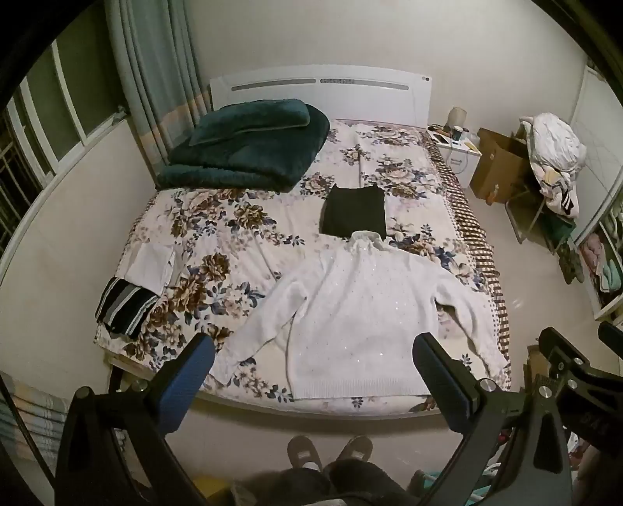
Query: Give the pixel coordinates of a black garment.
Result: x=354, y=212
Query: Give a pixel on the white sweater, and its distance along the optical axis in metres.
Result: x=351, y=319, 0.701 m
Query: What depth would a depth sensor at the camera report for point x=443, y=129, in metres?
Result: 1.558 m
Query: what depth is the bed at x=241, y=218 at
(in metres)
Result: 0.987 m
